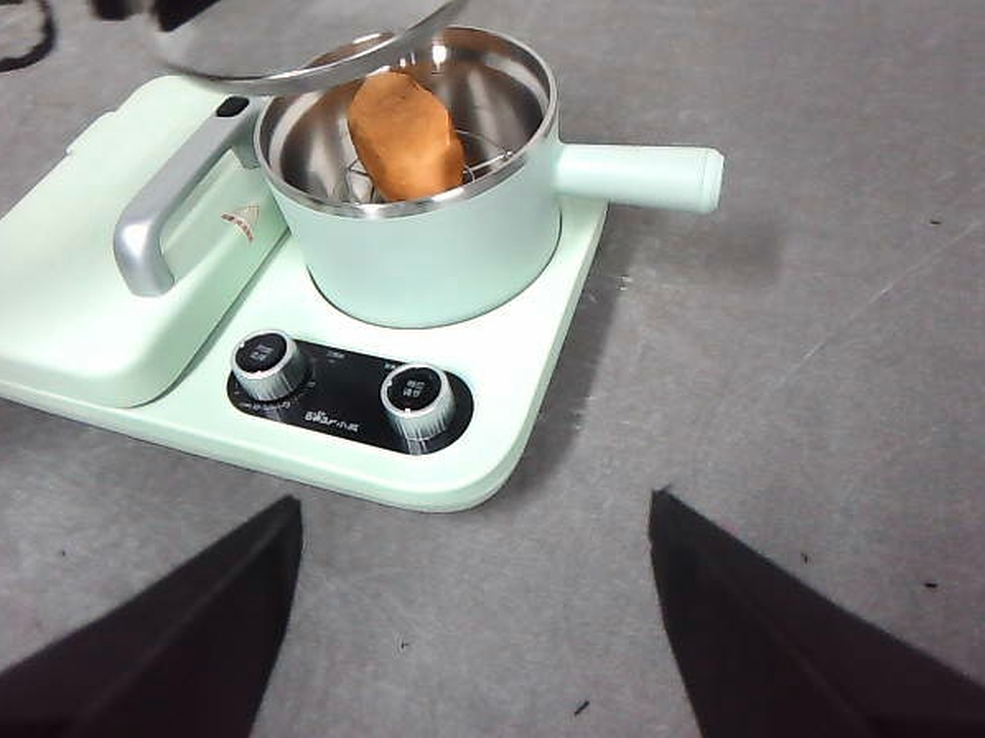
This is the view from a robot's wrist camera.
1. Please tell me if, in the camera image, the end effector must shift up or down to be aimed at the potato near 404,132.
up
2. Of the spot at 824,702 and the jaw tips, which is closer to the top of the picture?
the jaw tips
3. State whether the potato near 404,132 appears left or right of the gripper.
left
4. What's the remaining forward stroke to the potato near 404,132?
28.9 centimeters
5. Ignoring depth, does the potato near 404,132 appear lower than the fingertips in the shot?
no
